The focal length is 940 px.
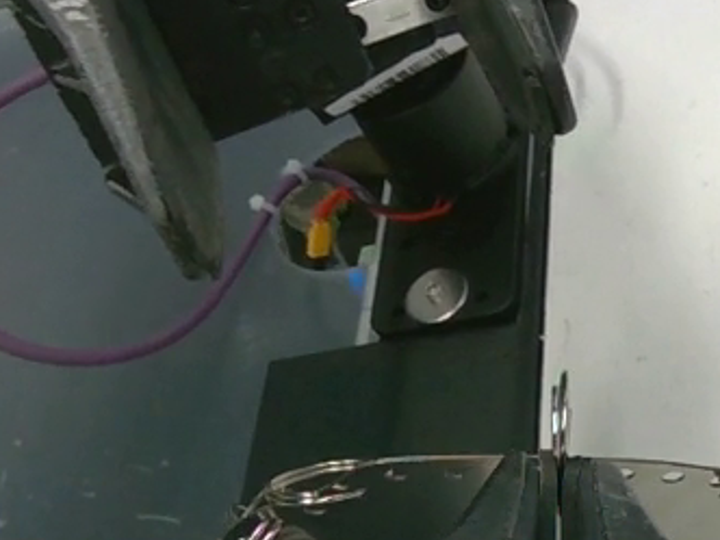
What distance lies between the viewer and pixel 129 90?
153 mm

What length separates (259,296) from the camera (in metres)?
0.496

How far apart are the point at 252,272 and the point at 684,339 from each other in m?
0.236

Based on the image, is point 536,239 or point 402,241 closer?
point 536,239

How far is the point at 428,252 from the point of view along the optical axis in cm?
44.4

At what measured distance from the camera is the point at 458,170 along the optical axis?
44.2 centimetres

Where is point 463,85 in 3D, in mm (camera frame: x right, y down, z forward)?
(46, -80, 418)

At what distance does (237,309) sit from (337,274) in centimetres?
5.6

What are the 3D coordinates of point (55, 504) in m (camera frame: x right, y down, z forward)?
(-0.140, 0.111, 0.475)

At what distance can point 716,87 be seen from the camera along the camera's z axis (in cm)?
43.4

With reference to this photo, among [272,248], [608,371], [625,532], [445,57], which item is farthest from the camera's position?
[272,248]

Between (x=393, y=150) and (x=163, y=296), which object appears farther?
(x=163, y=296)

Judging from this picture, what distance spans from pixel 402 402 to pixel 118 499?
0.144m

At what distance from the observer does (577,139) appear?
17.99 inches

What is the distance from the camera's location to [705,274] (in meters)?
0.372

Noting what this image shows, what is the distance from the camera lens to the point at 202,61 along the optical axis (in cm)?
21.1

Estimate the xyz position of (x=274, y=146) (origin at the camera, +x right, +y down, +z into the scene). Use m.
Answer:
(-0.044, -0.069, 0.565)

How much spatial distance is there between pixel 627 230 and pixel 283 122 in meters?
0.242

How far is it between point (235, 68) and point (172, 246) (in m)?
0.076

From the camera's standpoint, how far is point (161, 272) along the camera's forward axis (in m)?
0.544

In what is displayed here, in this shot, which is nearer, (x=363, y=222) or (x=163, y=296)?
(x=363, y=222)

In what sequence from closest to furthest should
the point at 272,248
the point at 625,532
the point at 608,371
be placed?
the point at 625,532
the point at 608,371
the point at 272,248

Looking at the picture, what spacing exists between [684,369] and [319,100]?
0.662ft
